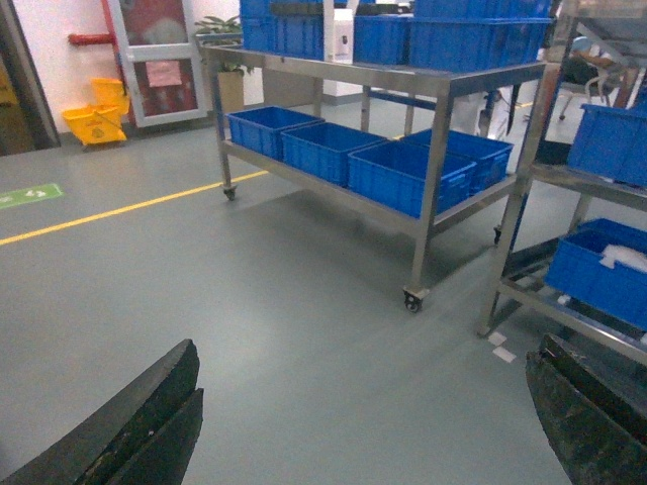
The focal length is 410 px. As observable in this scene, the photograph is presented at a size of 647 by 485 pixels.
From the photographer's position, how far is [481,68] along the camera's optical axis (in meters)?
1.411

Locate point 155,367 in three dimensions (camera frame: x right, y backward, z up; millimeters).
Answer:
(-38, -86, -24)

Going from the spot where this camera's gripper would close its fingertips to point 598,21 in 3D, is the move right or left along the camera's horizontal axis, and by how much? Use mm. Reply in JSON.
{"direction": "right", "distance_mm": 649}

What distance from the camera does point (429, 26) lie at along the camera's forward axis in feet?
4.912

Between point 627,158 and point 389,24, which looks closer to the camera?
point 627,158

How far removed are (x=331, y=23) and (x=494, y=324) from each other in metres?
1.342

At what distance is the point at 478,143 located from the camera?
190.9 cm

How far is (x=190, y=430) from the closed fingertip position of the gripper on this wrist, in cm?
5.0

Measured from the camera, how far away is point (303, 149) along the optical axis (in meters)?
1.895

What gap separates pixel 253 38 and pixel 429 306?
1.623 metres

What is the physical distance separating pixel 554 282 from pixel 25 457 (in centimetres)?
167.4

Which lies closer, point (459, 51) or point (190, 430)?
point (190, 430)

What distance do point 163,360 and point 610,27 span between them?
135.4 centimetres

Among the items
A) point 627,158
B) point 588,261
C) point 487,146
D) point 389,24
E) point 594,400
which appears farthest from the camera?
point 487,146

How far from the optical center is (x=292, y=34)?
6.019 feet

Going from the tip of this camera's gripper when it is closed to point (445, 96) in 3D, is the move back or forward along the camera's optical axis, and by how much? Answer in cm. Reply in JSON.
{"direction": "forward", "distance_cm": 112.5}

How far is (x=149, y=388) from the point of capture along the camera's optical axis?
0.080 metres

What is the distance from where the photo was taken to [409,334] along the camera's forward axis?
1.556m

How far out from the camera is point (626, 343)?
3.801 feet

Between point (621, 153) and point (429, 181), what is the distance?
0.535 m

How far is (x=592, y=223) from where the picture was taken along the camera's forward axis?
1563mm

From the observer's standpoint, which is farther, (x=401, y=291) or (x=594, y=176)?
(x=401, y=291)

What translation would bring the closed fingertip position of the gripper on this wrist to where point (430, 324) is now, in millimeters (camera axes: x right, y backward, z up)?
(373, -1508, -264)

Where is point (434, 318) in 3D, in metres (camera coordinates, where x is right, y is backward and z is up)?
(0.405, -1.639, -0.268)

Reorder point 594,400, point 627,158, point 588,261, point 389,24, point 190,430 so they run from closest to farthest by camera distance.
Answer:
point 594,400 → point 190,430 → point 627,158 → point 588,261 → point 389,24

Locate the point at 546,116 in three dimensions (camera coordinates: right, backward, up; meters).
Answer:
(0.581, -1.108, 0.370)

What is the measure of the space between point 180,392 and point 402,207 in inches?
60.11
